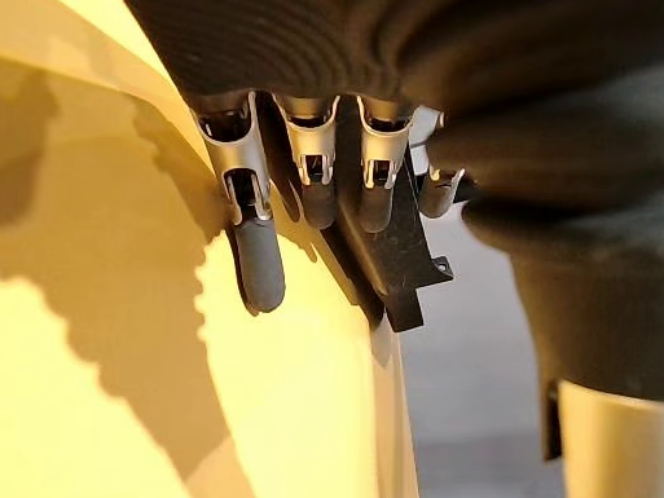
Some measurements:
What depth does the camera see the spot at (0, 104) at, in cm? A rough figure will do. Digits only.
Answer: 7
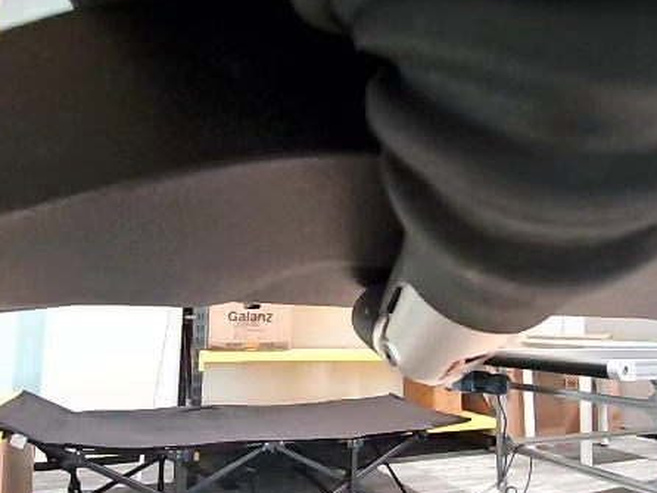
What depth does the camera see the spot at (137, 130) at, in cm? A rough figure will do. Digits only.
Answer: 6
